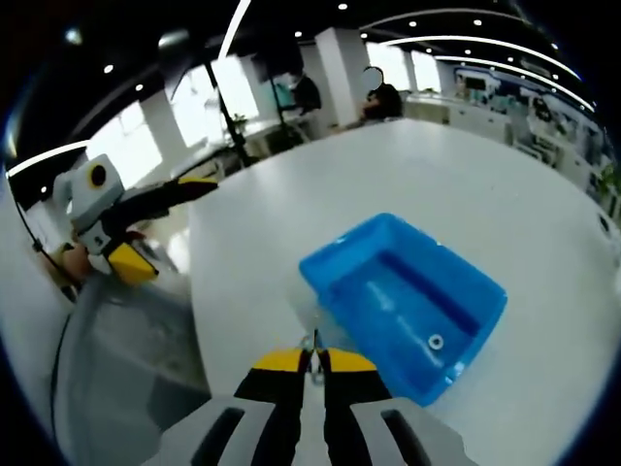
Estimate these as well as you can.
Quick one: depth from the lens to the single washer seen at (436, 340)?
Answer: 154 mm
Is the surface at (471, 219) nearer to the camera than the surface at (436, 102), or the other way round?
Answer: the surface at (471, 219)
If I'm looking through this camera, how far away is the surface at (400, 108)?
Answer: 1608 mm
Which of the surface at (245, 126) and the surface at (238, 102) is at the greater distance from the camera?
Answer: the surface at (238, 102)
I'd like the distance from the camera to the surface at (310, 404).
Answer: 145 mm
